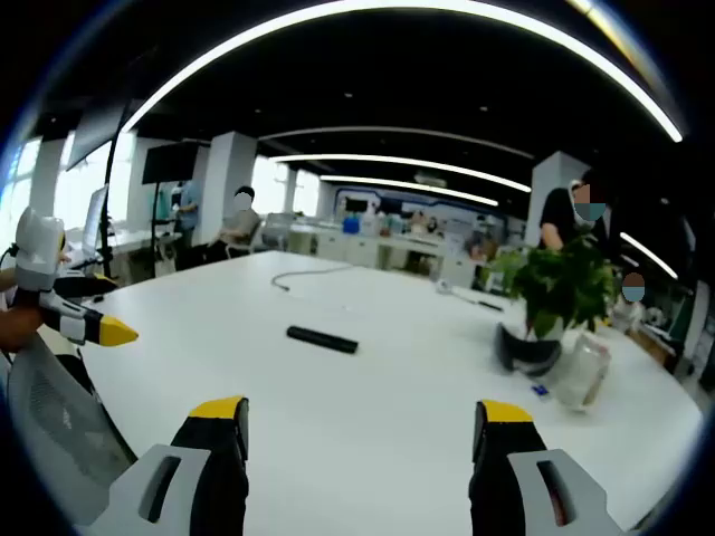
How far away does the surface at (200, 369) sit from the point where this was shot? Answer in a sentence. Its depth is about 0.309 m.
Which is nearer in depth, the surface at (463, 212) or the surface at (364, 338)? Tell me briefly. Should be the surface at (364, 338).
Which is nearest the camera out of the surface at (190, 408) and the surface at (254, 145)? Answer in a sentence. That's the surface at (190, 408).
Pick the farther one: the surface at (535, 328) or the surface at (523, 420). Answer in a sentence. The farther one is the surface at (535, 328).
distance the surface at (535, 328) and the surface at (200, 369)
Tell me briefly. Estimated: 0.688 m.
